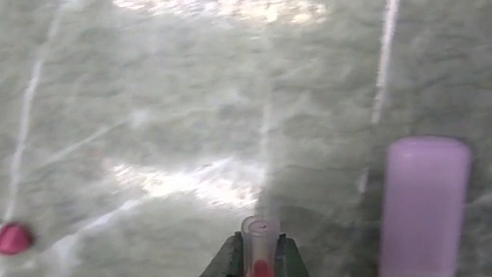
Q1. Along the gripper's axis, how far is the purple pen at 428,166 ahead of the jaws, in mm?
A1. 12mm

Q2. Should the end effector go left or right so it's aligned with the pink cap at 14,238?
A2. Left

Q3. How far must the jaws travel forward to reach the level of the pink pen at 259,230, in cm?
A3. 0.9cm

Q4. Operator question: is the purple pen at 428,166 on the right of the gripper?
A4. Yep

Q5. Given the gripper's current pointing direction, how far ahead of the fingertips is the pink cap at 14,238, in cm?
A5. 1.9cm

